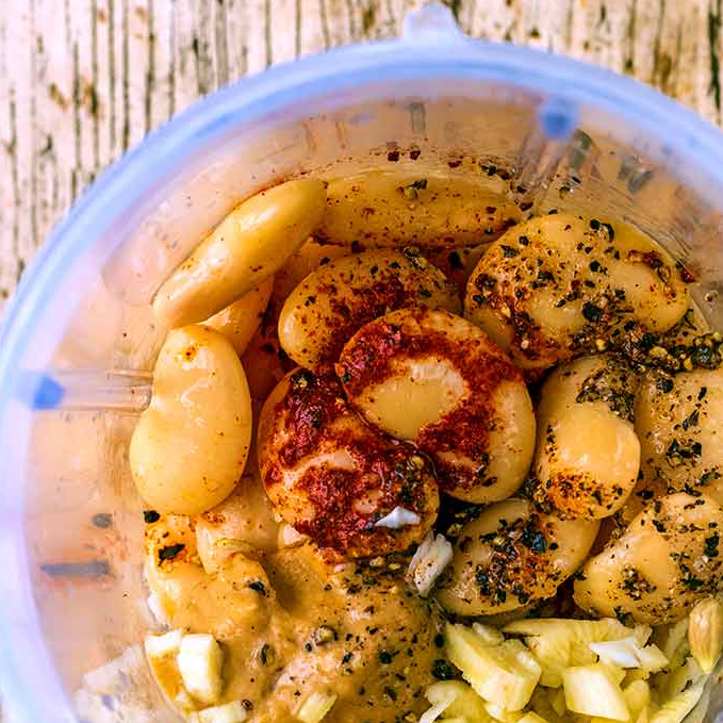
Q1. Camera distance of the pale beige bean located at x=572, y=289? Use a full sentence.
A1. Measured from the camera, the pale beige bean located at x=572, y=289 is 207 mm away.

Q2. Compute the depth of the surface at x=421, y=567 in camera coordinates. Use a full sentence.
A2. Seen from the camera, the surface at x=421, y=567 lies at a depth of 212 mm.

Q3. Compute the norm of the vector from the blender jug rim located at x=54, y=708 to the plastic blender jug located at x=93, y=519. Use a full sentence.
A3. Between the blender jug rim located at x=54, y=708 and the plastic blender jug located at x=93, y=519, the distance is 26 mm.

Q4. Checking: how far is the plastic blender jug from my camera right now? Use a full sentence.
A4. Relative to the camera, the plastic blender jug sits at a depth of 215 mm.

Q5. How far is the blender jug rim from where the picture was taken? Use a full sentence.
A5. The camera is separated from the blender jug rim by 199 mm.

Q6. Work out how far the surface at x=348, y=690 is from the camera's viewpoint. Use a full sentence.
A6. In this image, the depth of the surface at x=348, y=690 is roughly 209 mm.

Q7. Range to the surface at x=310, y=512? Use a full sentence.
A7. The surface at x=310, y=512 has a depth from the camera of 205 mm.

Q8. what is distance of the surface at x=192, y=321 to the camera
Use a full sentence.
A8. The camera is separated from the surface at x=192, y=321 by 209 mm.

